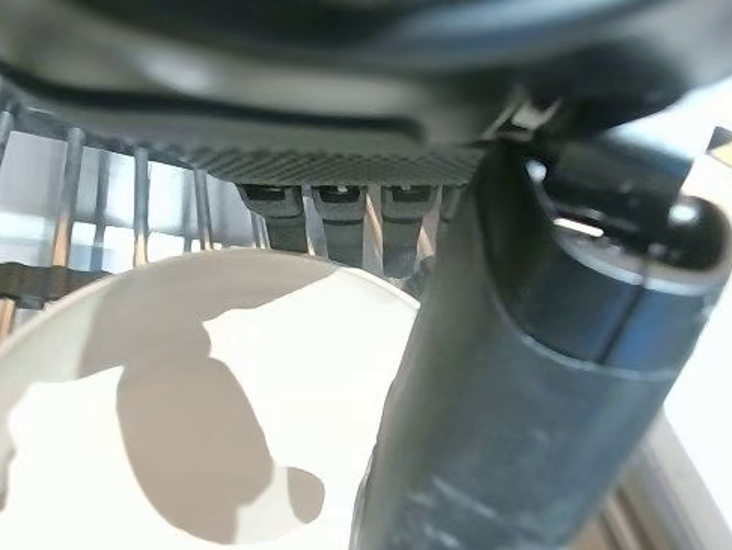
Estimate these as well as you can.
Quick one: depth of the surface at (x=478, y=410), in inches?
2.2in

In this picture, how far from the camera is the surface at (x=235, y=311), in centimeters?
18.5cm

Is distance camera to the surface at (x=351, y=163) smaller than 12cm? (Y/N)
Y

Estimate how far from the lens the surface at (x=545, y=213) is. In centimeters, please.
5.0cm

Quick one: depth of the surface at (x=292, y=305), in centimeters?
18.4cm

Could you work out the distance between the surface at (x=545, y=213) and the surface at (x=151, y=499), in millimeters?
175mm

